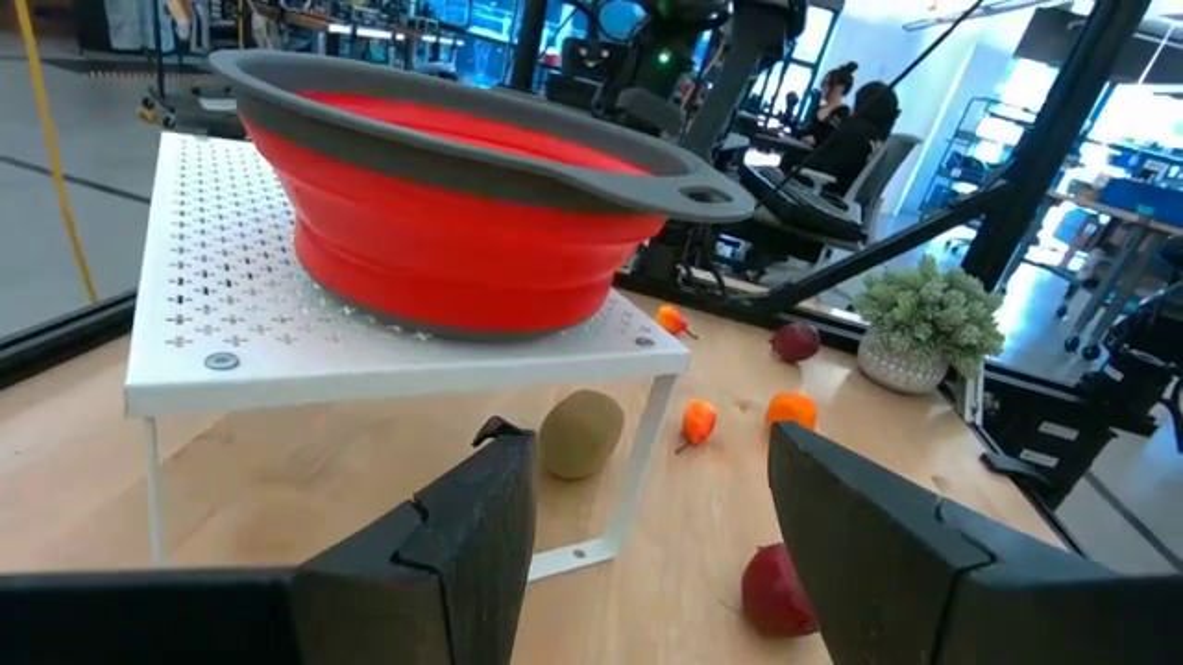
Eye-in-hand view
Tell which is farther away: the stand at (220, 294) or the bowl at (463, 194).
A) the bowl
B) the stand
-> B
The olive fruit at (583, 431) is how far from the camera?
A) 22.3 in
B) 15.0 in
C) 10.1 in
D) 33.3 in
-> B
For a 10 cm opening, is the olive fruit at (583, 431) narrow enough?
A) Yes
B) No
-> A
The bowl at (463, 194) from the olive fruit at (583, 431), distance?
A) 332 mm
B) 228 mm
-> B
